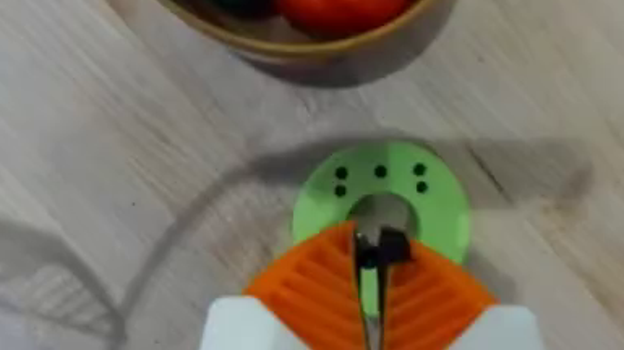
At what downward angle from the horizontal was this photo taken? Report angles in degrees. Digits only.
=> 88
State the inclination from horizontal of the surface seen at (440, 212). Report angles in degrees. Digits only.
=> 1
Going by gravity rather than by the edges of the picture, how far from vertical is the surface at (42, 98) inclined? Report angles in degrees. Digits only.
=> 90
